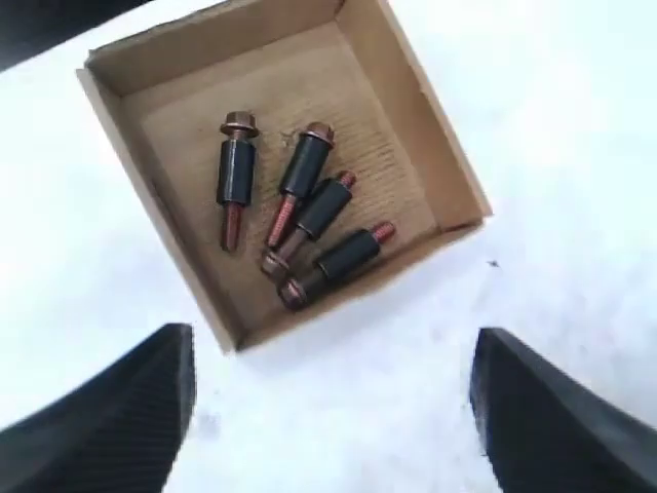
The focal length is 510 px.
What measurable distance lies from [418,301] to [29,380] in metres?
0.207

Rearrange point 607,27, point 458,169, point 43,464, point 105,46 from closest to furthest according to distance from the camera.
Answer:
point 43,464, point 105,46, point 458,169, point 607,27

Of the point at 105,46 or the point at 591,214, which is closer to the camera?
the point at 105,46

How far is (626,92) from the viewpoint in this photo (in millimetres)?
354

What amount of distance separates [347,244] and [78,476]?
0.707ft

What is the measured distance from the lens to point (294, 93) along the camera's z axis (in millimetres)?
298

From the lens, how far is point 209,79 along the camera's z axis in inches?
11.32

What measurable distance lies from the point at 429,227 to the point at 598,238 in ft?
0.389

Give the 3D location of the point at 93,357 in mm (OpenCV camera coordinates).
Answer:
(-119, 67, 257)

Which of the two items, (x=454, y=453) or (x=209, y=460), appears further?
(x=454, y=453)

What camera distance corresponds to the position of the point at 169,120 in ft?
0.917

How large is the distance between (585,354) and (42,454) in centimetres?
32.4

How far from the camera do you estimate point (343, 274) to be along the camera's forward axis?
0.275m

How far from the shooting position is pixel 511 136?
0.328m

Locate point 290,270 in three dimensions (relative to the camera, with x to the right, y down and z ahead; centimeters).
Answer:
(-2.2, 2.5, 27.7)

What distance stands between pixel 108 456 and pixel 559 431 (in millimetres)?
69

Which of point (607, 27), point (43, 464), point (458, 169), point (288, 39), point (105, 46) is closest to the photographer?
point (43, 464)

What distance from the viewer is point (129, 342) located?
0.859 feet

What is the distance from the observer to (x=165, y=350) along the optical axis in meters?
0.099

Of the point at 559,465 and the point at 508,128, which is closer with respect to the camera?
the point at 559,465

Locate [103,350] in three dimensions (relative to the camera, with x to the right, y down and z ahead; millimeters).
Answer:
(-114, 64, 259)

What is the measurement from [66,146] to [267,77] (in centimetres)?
11.4

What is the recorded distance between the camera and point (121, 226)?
26.8 cm
